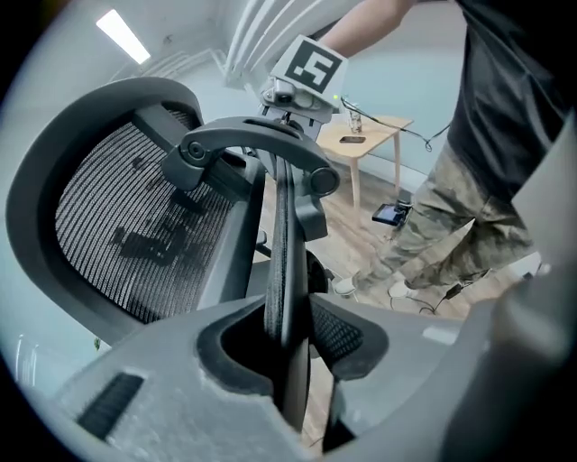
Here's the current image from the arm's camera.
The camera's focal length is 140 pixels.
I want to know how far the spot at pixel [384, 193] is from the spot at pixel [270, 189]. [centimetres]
That's roughly 159.6 centimetres.
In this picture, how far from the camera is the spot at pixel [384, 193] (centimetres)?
Roughly 124.7 centimetres.
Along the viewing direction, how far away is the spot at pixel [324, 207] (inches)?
Approximately 56.8 inches.
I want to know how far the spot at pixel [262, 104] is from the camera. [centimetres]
That's 15.1 centimetres.
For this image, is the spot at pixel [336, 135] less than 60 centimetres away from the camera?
No.
